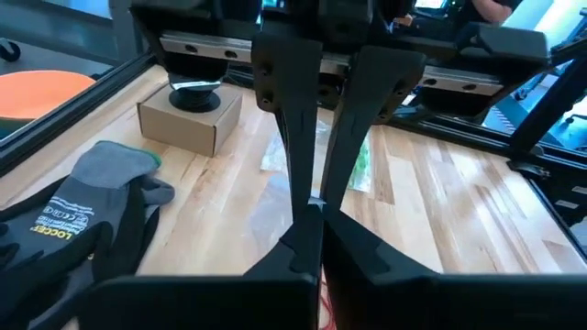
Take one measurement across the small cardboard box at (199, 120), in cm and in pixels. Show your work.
Actual size ≈ 13.2 cm
Edges: (139, 117), (237, 122)
Apparent size = √((237 − 139)² + (122 − 117)²) = 98 px
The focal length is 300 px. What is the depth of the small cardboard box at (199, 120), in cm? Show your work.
Depth = focal length × actual size / apparent size = 300 × 13.2 / 98 = 40.4 cm
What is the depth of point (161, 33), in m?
0.140
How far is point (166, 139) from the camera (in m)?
0.399
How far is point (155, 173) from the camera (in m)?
0.360
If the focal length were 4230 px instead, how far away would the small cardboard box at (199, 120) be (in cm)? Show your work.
Depth = focal length × actual size / apparent size = 4230 × 13.2 / 98 = 569.8 cm
